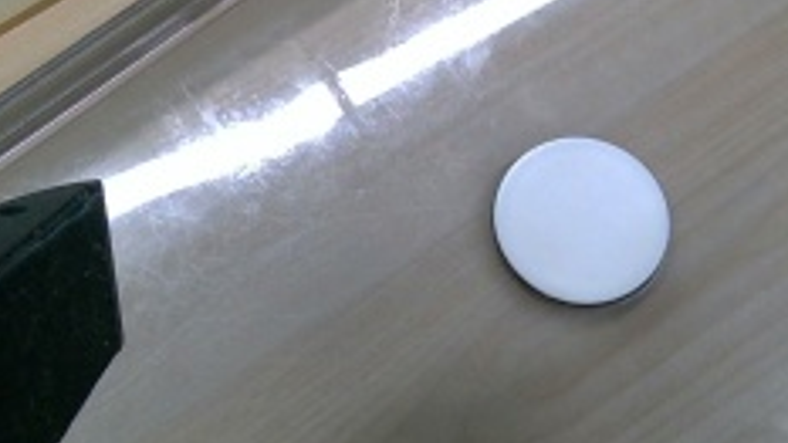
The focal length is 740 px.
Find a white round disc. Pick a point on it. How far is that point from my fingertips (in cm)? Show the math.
Where the fingertips would meet: at (488, 222), depth ~ 11.2 cm
White round disc: at (580, 211), depth ~ 15.0 cm
Forward = object depth - fingertip depth = 15.0 - 11.2 = 3.8 cm
Right of the fingertips ~ 2.2 cm
Down from the fingertips ~ -0.2 cm
Total distance = sqrt(forward**2 + right**2 + down**2) = sqrt(3.8**2 + 2.2**2 + (-0.2)**2) = 4.4 cm
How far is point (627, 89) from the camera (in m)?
0.165
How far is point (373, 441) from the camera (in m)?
0.143
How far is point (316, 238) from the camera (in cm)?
15.6
